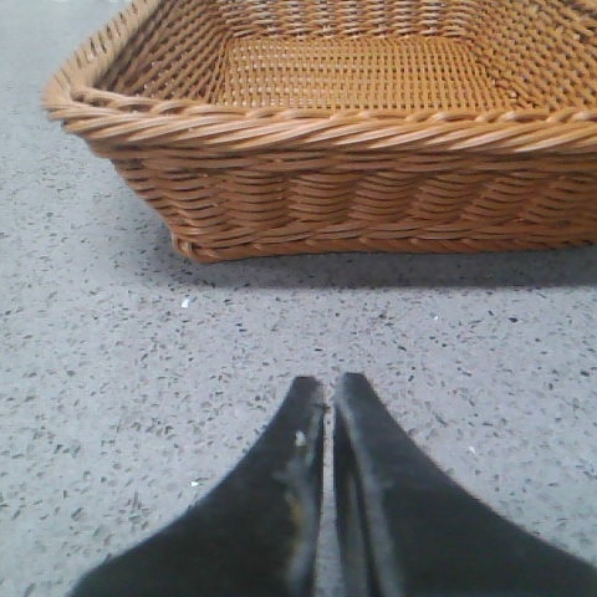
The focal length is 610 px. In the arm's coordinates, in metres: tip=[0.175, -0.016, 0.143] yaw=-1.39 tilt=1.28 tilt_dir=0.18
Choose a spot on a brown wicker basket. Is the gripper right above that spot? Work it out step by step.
Brown wicker basket: at (402, 187)
Spot straight below the gripper: (314, 558)
Error right in the picture ~ 0.026 m
Error up in the picture ~ 0.107 m
Picture right, in the arm's axes = (cos(yaw), sin(yaw)) = (cos(-1.39), sin(-1.39)) = (0.180, -0.984)
Picture up, in the arm's axes = (-sin(yaw), cos(yaw)) = (0.984, 0.180)
Move = error right * picture right + error up * picture up = 0.026 * (0.180, -0.984) + 0.107 * (0.984, 0.180) = (0.110, -0.006) m
New position = tip + move = (0.175, -0.016) + (0.110, -0.006) = (0.285, -0.022) m
Length of the move = sqrt(0.110**2 + (-0.006)**2) = 0.110 m
Lined up (within 0.02 m)? 0.110 >= 0.02, so no
